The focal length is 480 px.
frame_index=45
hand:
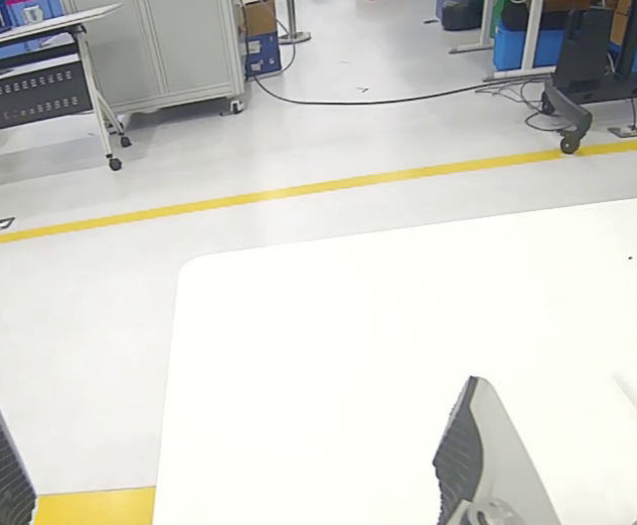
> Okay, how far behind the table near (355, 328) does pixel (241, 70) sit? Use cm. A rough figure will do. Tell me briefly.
Close to 269 cm.
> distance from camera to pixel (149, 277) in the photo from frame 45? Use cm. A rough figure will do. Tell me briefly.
178 cm from the camera.
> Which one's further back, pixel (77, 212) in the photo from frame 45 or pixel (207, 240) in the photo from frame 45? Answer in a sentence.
That would be pixel (77, 212) in the photo from frame 45.
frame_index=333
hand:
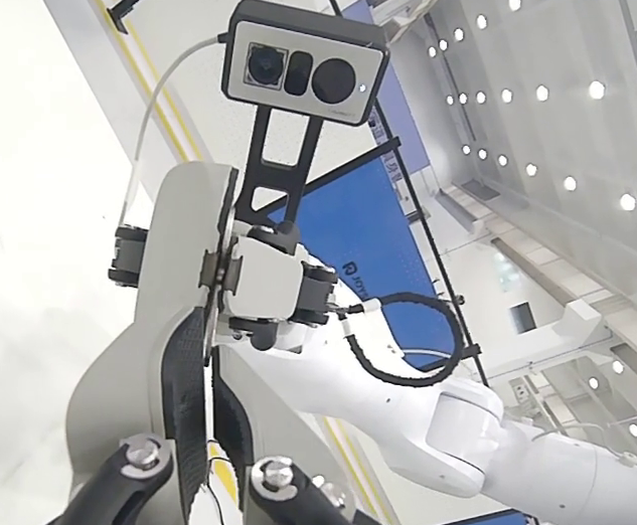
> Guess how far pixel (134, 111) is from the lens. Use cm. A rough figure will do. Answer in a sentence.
The depth is 281 cm.
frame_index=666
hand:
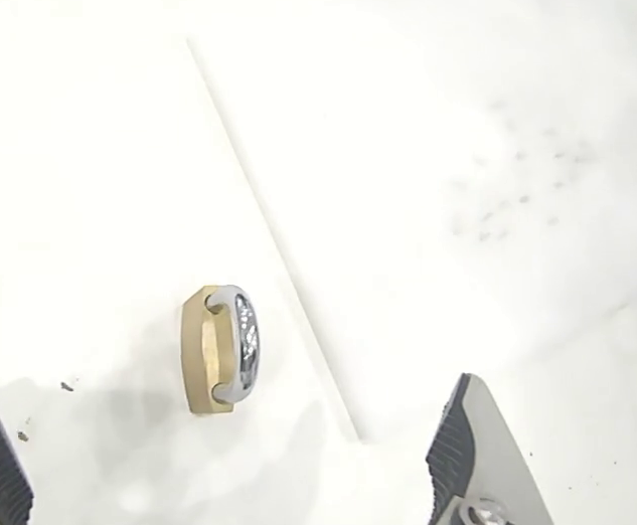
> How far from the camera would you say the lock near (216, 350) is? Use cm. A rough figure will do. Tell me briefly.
17 cm or so.
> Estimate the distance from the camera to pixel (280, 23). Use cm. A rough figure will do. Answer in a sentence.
Its depth is about 25 cm.
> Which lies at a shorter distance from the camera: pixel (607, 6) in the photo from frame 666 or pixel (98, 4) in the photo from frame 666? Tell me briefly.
Pixel (98, 4) in the photo from frame 666, I think.
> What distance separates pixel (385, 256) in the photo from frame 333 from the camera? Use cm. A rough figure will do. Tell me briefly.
324 cm from the camera.
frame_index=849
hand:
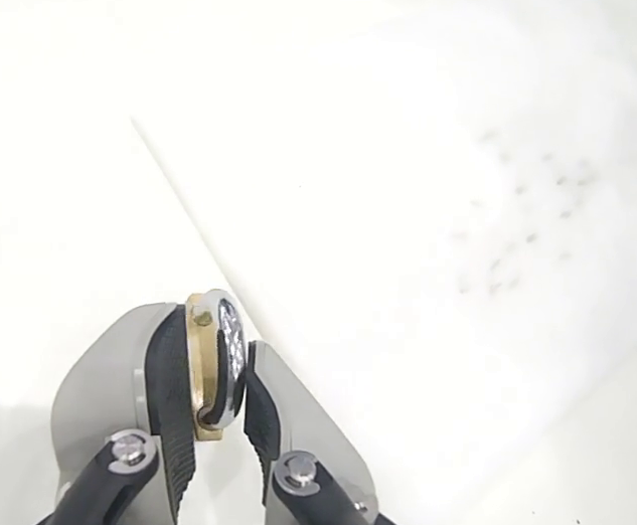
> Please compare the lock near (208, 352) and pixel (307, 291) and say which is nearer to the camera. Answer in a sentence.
The nearer one is the lock near (208, 352).
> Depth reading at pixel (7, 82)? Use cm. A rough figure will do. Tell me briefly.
Around 17 cm.
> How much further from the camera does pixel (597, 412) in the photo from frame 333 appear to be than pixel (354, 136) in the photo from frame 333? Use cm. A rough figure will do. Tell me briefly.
By about 270 cm.
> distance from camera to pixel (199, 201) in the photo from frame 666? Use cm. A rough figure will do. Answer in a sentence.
The depth is 21 cm.
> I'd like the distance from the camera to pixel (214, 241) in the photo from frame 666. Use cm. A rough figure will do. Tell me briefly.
Approximately 21 cm.
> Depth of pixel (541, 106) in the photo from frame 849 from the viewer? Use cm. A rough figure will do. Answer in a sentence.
It's about 30 cm away.
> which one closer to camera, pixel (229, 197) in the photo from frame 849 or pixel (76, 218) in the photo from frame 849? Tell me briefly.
pixel (76, 218) in the photo from frame 849
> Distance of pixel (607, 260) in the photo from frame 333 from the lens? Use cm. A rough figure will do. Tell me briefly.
Somewhere near 620 cm.
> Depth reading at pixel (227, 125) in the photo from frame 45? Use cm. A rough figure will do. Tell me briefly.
298 cm, roughly.
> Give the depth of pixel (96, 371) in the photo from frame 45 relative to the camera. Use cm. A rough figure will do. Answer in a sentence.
It's 138 cm away.
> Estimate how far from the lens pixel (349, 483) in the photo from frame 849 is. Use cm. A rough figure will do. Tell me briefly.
Around 9 cm.
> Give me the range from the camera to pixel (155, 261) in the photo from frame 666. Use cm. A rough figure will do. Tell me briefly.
About 19 cm.
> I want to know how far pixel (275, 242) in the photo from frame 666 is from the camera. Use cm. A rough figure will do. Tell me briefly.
Approximately 22 cm.
